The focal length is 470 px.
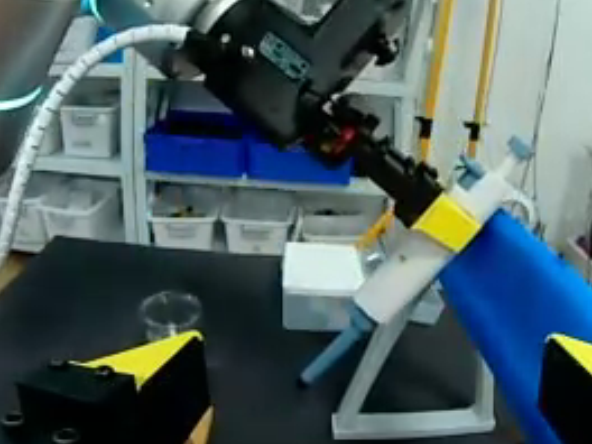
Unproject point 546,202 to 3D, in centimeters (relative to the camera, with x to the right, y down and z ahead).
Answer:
(147.3, -9.3, 252.9)

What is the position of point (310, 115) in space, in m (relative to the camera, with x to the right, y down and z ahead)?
(0.007, -0.057, 0.250)

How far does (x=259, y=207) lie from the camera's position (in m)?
2.25

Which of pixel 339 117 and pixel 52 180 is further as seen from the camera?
pixel 52 180

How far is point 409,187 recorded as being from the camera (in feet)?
0.81

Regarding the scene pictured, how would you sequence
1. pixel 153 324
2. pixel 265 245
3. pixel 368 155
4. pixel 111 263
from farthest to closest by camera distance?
pixel 265 245, pixel 111 263, pixel 153 324, pixel 368 155

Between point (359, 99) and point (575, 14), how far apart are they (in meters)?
1.33

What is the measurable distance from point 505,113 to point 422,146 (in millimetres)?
876

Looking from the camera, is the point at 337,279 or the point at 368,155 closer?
the point at 368,155

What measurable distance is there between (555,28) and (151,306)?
2.51 m

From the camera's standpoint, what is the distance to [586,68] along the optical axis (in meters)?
2.22

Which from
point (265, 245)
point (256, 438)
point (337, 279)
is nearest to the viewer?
point (256, 438)

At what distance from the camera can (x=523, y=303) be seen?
21.4 cm

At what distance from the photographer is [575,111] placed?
7.598 feet

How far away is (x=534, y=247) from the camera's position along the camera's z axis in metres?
0.23

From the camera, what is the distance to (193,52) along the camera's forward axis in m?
0.25

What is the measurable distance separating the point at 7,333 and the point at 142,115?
1455 mm

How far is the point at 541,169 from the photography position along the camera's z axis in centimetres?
245.1

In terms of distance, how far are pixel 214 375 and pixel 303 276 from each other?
172mm

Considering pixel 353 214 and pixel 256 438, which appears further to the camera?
pixel 353 214

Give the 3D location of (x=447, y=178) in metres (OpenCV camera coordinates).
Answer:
(0.804, -0.230, 2.428)

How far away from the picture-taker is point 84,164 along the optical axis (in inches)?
76.45

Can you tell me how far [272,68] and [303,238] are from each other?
1.87 meters
